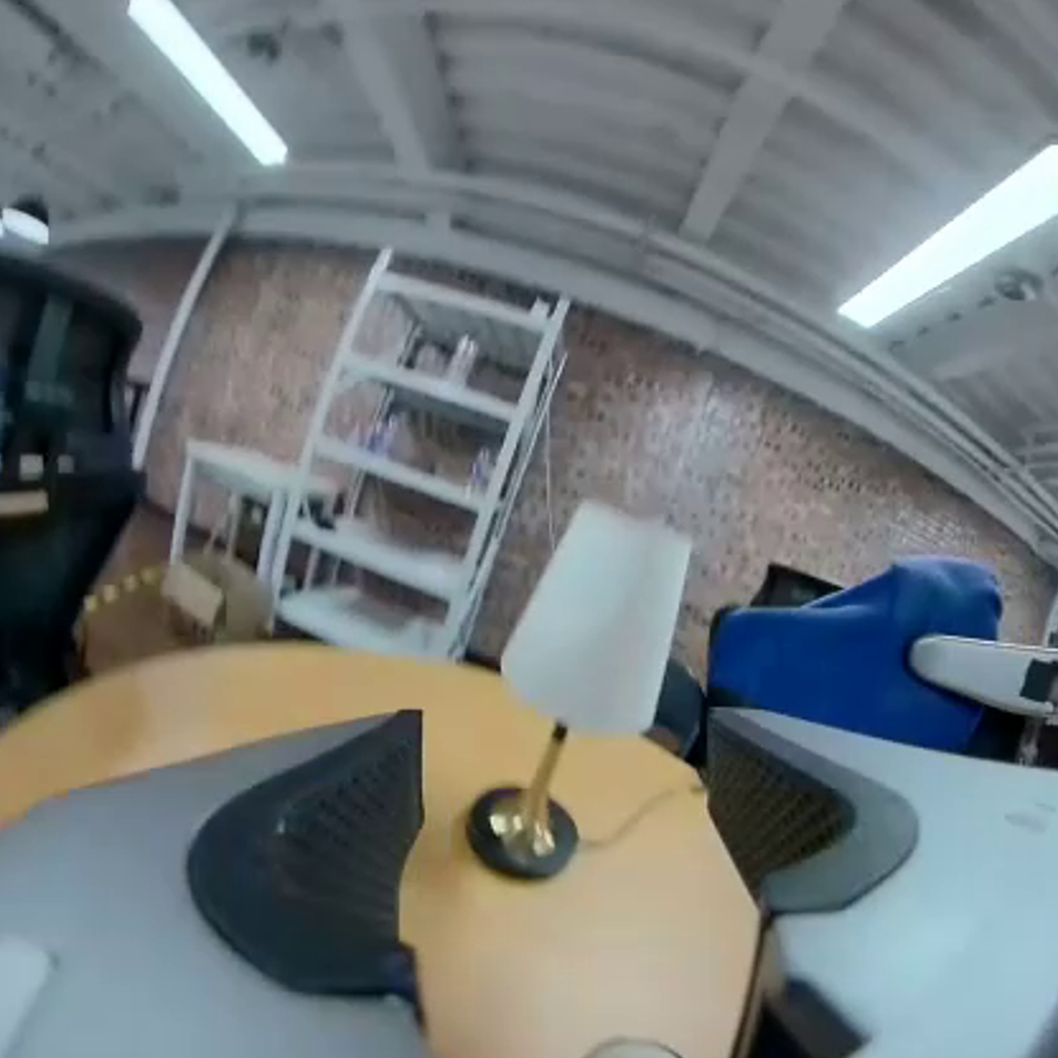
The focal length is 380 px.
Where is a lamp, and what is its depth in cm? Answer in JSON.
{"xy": [588, 649], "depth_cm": 30.8}
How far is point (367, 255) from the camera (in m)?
2.30
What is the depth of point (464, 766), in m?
0.48
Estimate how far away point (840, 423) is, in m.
2.43
